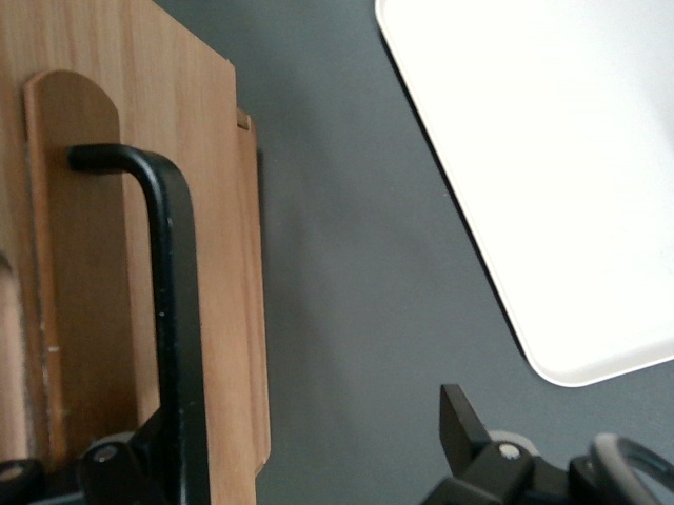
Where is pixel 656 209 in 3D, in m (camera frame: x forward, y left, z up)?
(0.320, -0.251, 0.034)

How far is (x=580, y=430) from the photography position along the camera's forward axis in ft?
1.147

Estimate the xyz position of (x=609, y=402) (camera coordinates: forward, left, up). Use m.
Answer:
(0.342, -0.228, -0.128)

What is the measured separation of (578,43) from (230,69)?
274mm

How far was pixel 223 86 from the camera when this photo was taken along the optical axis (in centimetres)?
23.7

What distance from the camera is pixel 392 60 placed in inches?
14.03

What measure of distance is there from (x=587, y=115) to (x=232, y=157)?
28.2cm

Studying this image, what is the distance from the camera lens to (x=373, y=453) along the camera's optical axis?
396mm

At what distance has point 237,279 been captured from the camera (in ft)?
0.801

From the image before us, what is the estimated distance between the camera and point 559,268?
340 millimetres

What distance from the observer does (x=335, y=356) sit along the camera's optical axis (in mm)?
396

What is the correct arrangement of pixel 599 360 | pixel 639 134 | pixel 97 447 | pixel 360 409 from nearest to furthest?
pixel 97 447 → pixel 639 134 → pixel 599 360 → pixel 360 409

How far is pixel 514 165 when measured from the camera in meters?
0.341

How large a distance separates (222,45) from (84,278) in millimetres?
341

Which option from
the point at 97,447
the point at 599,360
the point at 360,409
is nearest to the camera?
the point at 97,447

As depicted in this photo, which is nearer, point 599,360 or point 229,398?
point 229,398

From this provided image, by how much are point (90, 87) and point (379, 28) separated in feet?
0.952

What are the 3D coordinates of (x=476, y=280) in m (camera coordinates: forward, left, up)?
(0.358, -0.119, -0.024)

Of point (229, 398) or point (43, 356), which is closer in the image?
point (43, 356)

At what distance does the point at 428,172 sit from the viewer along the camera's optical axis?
359 mm

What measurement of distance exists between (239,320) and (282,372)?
0.189 metres

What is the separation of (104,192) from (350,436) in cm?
34.4
